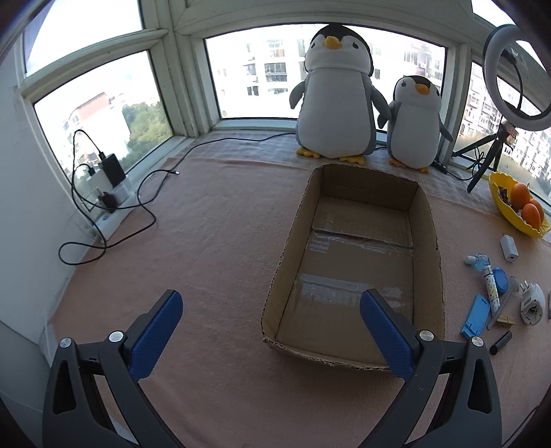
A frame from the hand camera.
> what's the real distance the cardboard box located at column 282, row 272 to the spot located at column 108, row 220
36.9 centimeters
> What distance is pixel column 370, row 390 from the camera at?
15.3 centimeters
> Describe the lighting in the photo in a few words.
Bright daylight from the windows.
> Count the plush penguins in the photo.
There are two plush penguins.
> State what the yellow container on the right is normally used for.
It is normally used for holding things such as fruit.
